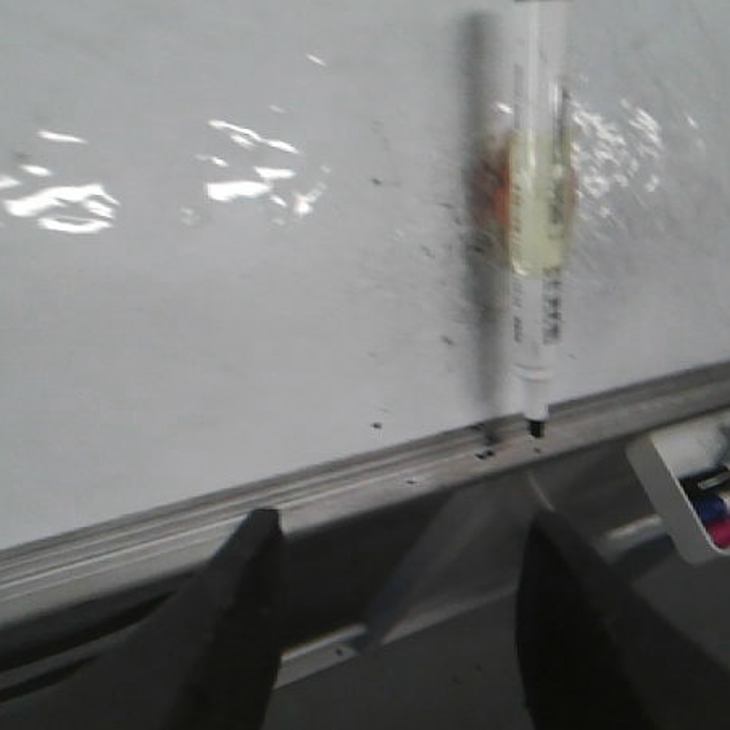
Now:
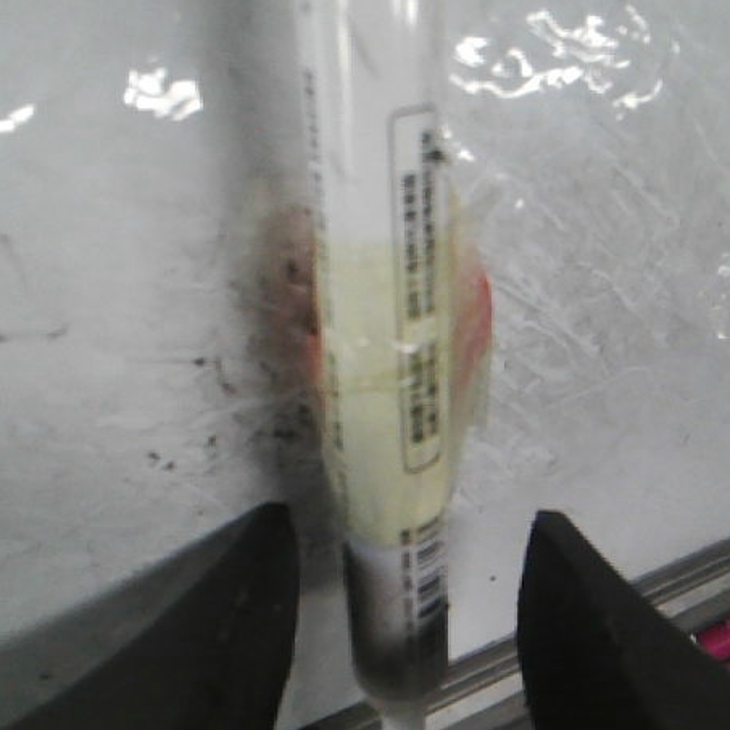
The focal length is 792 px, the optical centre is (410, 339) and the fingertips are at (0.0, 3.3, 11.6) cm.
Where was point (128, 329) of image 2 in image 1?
[422, 185]
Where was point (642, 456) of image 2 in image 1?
[653, 297]
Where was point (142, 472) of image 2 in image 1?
[420, 256]
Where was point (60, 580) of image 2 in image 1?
[384, 304]
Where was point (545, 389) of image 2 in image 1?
[600, 246]
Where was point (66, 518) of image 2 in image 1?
[390, 272]
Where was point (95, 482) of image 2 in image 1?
[402, 257]
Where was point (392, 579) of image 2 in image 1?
[537, 295]
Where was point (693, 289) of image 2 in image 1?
[677, 199]
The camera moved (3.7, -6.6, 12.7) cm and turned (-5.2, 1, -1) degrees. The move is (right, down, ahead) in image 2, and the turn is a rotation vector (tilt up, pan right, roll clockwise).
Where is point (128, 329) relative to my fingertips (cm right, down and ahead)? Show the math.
Same point in image 1: (422, 185)
Lens distortion: small
Corrected for the turn = (422, 185) rotated by (5.2, -1, 1) degrees = (412, 109)
Shift in x = 412 − 128 = 284 px
Pixels from centre = 412 − 410 = 2 px
Depth = (focal length × move right − pixels from centre × move ahead) ÷ shift = (792 × 3.7 − 2 × 12.7) ÷ 284 = (2930.4 − 25.4) ÷ 284 = 2905 ÷ 284 = 10.2 cm
Right of the camera = (x − centre x) × depth ÷ focal length = (128 − 410) × 10.2 ÷ 792 = -3.6 cm
Down from the camera = (y − centre y) × depth ÷ focal length = (329 − 339) × 10.2 ÷ 792 = -0.1 cm
Offset = (right, down, depth) − fingertips = (-3.6, -0.1, 10.2) − (0.0, 3.3, 11.6) = (-3.6, -3.4, -1.4) cm
Between the fingers? no
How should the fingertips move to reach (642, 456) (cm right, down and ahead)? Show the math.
Same point in image 1: (653, 297)
Lens distortion: small
Corrected for the turn = (653, 297) rotated by (5.2, -1, 1) degrees = (641, 229)
Shift in y = 229 − 456 = -227 px
Pixels from centre = 229 − 339 = -110 px
Depth = (focal length × move down − pixels from centre × move ahead) ÷ shift = (792 × (-6.6) − (-110) × 12.7) ÷ (-227) = (-5227.2 − (-1397)) ÷ (-227) = -3830.2 ÷ (-227) = 16.9 cm
Right of the camera = (x − centre x) × depth ÷ focal length = (642 − 410) × 16.9 ÷ 792 = 5.0 cm
Down from the camera = (y − centre y) × depth ÷ focal length = (456 − 339) × 16.9 ÷ 792 = 2.5 cm
Offset = (right, down, depth) − fingertips = (5.0, 2.5, 16.9) − (0.0, 3.3, 11.6) = (5.0, -0.8, 5.3) cm
Between the fingers? no
